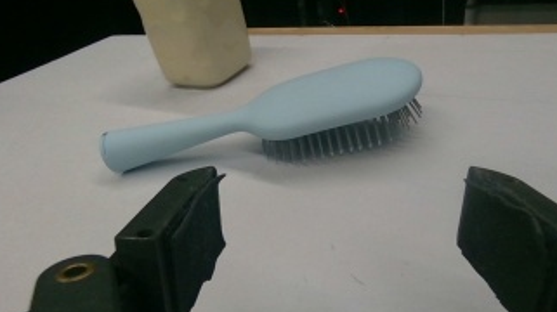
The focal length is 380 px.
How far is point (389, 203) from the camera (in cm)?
20.6
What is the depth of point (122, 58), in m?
0.53
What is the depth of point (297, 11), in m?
1.78
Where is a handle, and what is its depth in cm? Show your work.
Position in the image: (137, 144)
Endpoints: (101, 153), (236, 131)
Size in pixels = sqrt((236 - 101)^2 + (153 - 131)^2) = 137 px
Actual size ≈ 9.4 cm
Depth = focal length * actual size / size in pixels = 380 * 9.4 / 137 = 26.1 cm
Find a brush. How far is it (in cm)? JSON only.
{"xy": [337, 111], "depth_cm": 22.0}
